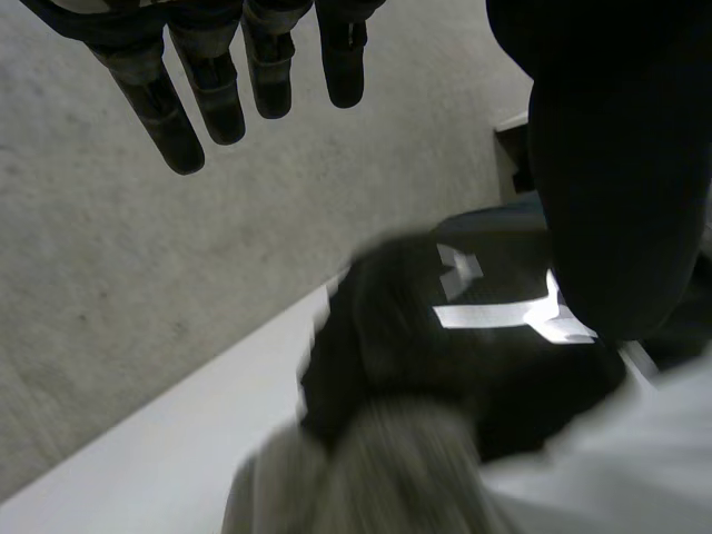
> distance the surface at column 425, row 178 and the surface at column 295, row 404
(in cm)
94
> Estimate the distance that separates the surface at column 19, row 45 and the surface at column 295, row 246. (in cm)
50
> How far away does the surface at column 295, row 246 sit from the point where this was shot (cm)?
87
